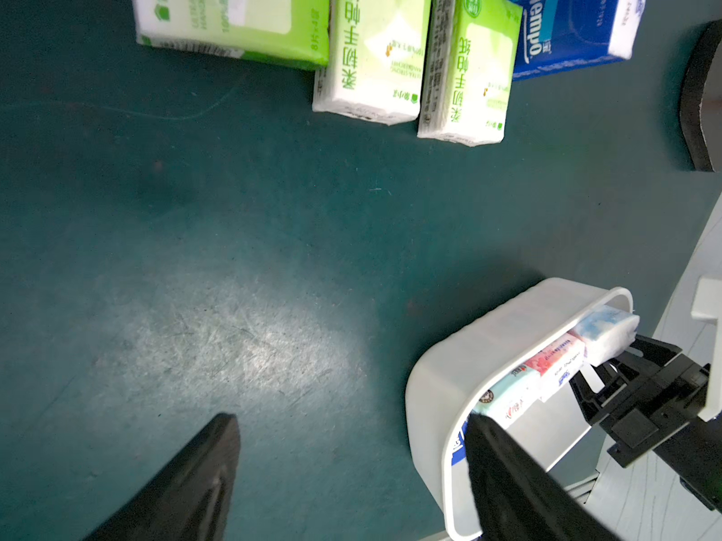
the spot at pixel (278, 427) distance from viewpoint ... 20.8 centimetres.
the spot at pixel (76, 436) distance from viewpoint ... 14.9 centimetres.
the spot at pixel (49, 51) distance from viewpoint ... 10.6 centimetres.
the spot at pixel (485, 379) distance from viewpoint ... 20.8 centimetres.
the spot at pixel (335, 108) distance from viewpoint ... 14.9 centimetres.
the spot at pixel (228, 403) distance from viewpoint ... 18.4 centimetres.
